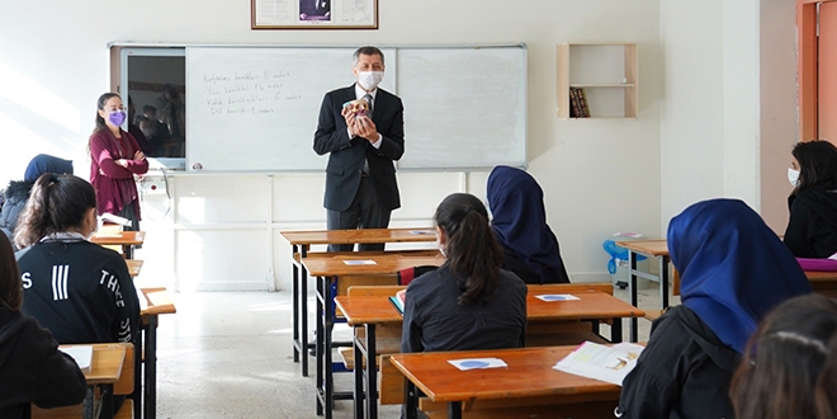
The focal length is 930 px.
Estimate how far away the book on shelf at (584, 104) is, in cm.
785.5
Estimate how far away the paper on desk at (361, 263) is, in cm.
424.2
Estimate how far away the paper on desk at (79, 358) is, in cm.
238.9
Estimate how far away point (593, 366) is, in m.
2.375
